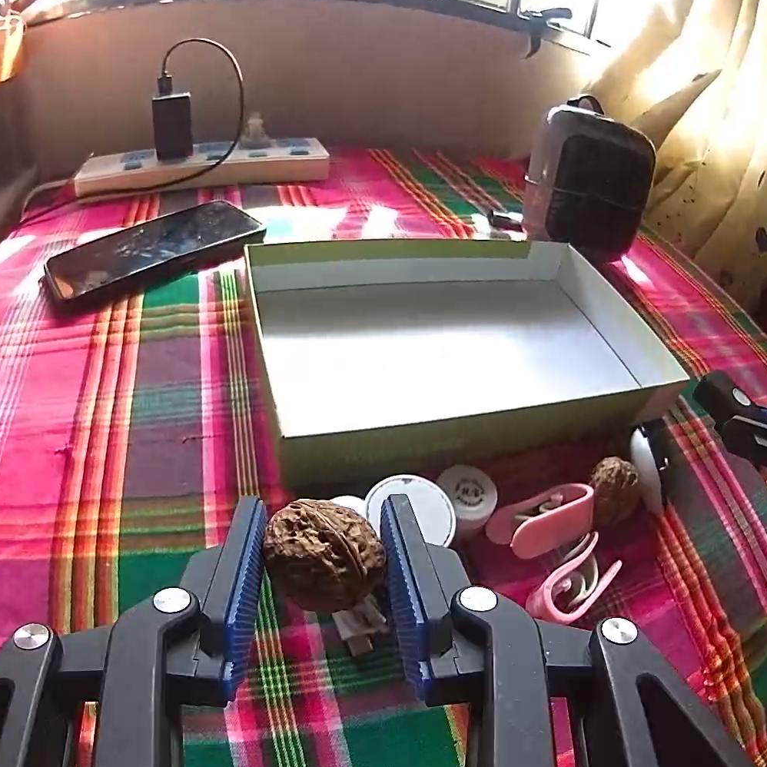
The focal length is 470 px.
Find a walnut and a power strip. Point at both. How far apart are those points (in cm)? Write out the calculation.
Walnut: at (323, 555), depth ~ 10.3 cm
Power strip: at (297, 159), depth ~ 42.7 cm
Difference in the image plane ~ 26.4 cm
Depth difference = 42.7 - 10.3 = 32.4 cm
Distance = sqrt(difference in the image plane**2 + depth difference**2) = sqrt(26.4**2 + 32.4**2) = 41.8 cm
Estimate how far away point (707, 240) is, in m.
0.608
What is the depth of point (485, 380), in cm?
25.5
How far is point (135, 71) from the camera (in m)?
0.458
